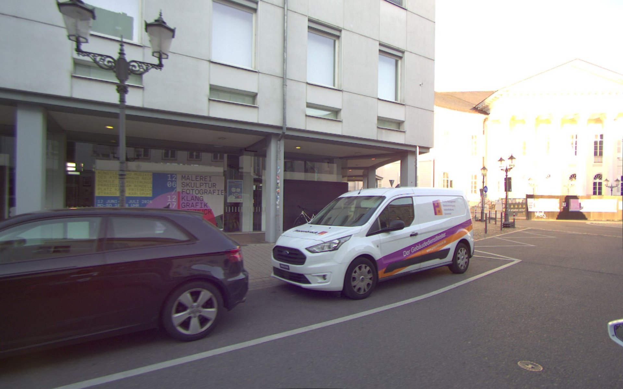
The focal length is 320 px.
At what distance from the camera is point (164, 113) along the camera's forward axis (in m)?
8.72

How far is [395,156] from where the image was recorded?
1633 cm

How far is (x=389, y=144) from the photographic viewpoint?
13.0 metres

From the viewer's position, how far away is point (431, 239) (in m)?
6.20

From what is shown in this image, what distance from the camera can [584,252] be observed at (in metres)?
9.04

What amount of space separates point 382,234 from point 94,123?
361 inches

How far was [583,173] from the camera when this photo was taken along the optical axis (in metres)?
42.4

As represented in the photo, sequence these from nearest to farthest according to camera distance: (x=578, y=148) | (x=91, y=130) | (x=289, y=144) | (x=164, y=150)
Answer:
(x=91, y=130) < (x=289, y=144) < (x=164, y=150) < (x=578, y=148)

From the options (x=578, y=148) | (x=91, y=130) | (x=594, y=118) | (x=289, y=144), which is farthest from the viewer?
(x=594, y=118)

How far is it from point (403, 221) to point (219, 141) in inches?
335

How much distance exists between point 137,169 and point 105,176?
38.1 inches

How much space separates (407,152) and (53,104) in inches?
476

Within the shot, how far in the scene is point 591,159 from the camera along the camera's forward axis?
42.5 m

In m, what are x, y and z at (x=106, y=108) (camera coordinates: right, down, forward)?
(-5.22, -2.13, 8.02)

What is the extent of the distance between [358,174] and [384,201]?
2138 centimetres

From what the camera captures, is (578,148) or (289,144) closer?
(289,144)

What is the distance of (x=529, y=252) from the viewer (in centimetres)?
908

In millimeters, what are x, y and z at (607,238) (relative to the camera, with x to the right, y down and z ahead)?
(11466, 1562, 12467)

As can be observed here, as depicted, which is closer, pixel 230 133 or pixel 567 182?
pixel 230 133

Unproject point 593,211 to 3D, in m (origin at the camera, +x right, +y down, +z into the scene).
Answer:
(30.49, 1.56, 34.82)

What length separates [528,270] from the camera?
6.85 m

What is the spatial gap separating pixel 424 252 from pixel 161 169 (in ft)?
31.7

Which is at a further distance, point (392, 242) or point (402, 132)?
point (402, 132)
